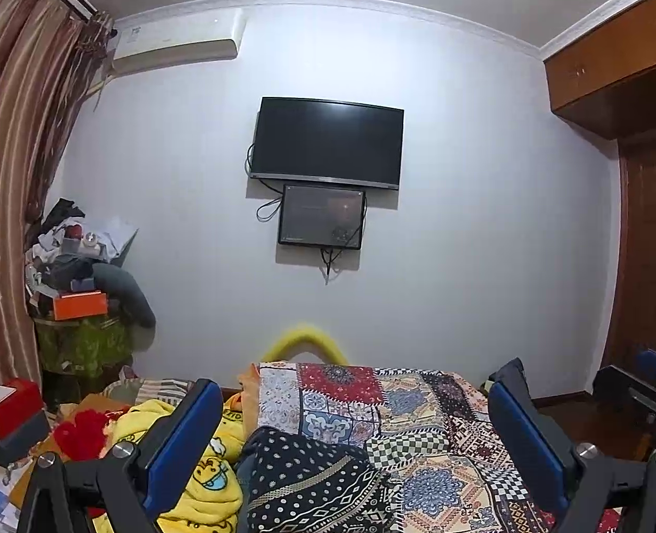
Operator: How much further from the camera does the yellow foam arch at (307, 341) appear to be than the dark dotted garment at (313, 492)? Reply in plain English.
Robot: Something like 117cm.
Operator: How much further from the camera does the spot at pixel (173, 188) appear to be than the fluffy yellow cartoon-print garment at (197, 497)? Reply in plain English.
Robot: Something like 110cm.
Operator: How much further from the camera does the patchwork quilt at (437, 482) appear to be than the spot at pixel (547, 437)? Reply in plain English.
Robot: Something like 40cm.
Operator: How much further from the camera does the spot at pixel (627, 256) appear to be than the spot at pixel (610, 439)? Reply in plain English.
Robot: Something like 32cm.
